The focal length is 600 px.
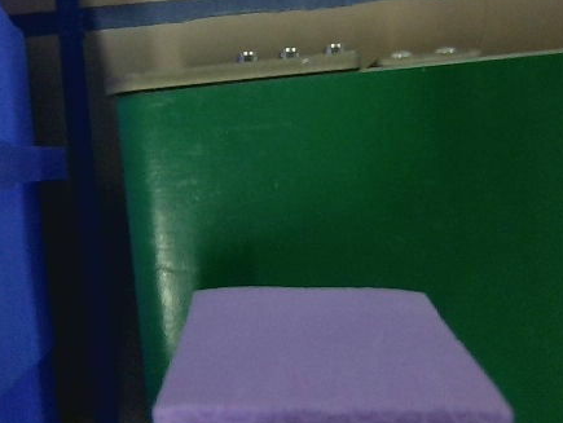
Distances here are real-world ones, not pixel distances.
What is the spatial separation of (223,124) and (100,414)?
15.4 centimetres

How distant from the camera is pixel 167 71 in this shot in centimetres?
25.3

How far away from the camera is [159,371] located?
19.5 cm

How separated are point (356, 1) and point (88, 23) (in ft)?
0.376

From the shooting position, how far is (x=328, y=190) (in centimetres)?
18.9

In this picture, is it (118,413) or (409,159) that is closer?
(409,159)

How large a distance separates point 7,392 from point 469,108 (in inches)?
7.08

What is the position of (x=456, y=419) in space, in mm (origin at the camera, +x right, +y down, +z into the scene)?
(34, 40, 118)

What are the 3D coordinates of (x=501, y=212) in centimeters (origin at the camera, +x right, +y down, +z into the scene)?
(6.9, 0.0, 19.1)

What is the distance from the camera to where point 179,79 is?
0.186 metres

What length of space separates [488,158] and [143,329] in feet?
0.404

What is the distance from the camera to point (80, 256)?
0.259 metres

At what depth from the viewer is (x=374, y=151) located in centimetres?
18.8

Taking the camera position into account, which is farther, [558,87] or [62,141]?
[62,141]

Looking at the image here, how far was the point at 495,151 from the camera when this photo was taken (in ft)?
0.621

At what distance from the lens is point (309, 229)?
190 millimetres

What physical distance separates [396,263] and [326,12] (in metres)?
0.119

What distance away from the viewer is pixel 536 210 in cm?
19.1

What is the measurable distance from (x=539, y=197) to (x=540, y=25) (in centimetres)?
10.2

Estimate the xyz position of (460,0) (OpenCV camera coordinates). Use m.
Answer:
(0.076, -0.090, 0.253)
